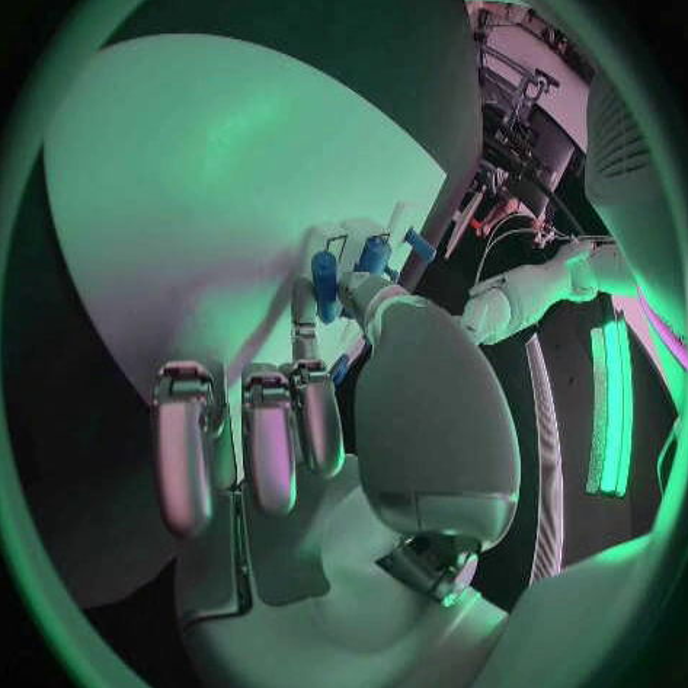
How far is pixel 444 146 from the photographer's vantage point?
185 millimetres

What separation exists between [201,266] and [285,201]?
47 mm

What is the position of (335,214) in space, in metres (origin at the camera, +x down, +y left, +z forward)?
(-0.068, 0.006, 0.119)

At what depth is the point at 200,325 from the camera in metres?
0.083

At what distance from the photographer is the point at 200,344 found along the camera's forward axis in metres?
0.088

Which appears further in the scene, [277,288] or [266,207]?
[277,288]

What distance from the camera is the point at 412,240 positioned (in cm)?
22.8

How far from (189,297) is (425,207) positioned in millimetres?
302

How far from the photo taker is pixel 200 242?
0.062 m

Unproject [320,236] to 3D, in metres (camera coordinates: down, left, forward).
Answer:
(-0.052, 0.014, 0.111)

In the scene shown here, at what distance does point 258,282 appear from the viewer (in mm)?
102

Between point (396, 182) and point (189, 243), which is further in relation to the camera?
point (396, 182)

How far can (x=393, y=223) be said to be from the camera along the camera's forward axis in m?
0.187

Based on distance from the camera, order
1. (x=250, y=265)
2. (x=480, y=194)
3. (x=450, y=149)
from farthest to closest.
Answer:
(x=480, y=194)
(x=450, y=149)
(x=250, y=265)

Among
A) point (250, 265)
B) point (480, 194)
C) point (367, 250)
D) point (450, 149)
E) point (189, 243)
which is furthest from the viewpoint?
point (480, 194)

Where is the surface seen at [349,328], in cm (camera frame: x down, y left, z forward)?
(-1.8, -0.8, 27.9)

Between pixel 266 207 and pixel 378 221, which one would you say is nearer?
pixel 266 207

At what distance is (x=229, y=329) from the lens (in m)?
0.102

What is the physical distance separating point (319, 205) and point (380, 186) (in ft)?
0.216

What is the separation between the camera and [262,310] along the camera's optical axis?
0.384 feet

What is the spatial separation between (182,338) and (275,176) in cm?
7.5

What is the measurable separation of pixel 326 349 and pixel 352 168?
185 millimetres

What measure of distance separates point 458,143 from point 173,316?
1.272 ft
